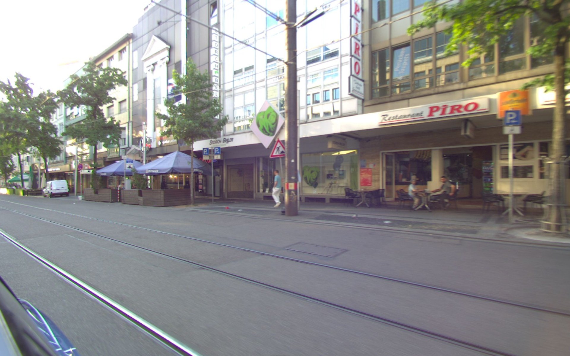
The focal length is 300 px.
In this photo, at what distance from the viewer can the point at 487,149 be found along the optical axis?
16.2 m

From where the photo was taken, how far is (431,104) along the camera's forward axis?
10202 mm

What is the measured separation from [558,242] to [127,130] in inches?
1372

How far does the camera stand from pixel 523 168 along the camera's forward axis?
1071 centimetres

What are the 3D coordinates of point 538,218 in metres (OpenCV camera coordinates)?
(7.90, 1.25, 9.06)

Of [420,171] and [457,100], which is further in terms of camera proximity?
[420,171]

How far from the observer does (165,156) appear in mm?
23186

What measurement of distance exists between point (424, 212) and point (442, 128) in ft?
12.2

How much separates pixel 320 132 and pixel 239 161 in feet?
29.2

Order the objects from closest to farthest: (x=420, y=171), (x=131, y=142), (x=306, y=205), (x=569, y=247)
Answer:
(x=569, y=247) < (x=306, y=205) < (x=420, y=171) < (x=131, y=142)

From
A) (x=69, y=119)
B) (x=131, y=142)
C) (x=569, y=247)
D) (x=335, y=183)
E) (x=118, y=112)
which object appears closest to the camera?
(x=569, y=247)

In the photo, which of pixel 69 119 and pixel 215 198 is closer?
pixel 215 198

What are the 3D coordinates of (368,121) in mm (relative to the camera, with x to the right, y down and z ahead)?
(3479, -2146, 11686)

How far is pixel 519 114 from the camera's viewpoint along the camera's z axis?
8343 millimetres

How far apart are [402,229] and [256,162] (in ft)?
41.5

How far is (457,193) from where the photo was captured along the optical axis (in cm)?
1159

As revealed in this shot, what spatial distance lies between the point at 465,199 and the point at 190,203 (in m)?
15.0

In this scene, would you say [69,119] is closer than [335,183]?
No

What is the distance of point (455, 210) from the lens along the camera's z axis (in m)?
11.5

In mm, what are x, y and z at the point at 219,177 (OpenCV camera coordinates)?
(-4747, 64, 22908)

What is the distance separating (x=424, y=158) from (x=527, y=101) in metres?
8.37

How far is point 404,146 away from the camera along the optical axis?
1336 cm

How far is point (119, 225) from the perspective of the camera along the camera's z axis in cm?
1073
